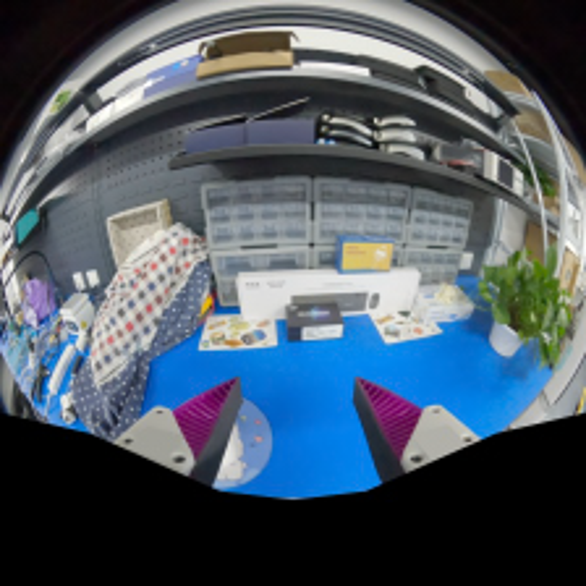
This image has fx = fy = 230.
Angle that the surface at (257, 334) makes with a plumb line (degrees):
89
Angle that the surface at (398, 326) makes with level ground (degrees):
1
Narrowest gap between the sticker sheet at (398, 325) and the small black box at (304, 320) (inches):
4.7
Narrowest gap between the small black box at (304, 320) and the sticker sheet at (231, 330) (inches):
1.3
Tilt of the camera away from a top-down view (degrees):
58
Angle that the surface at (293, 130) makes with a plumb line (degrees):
1
